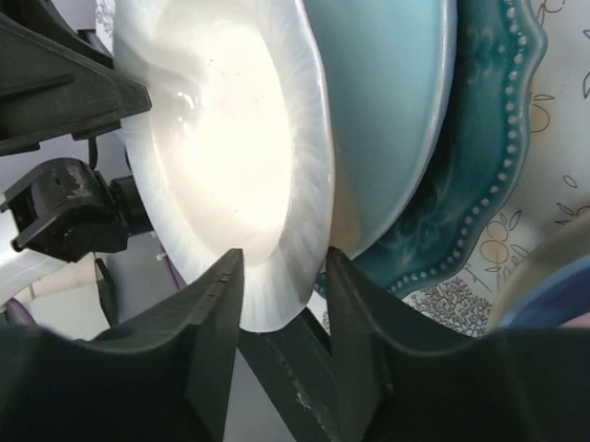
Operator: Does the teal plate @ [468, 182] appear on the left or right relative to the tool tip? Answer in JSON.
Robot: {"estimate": "right"}
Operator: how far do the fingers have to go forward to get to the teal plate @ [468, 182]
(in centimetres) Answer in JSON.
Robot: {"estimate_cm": 1.5}
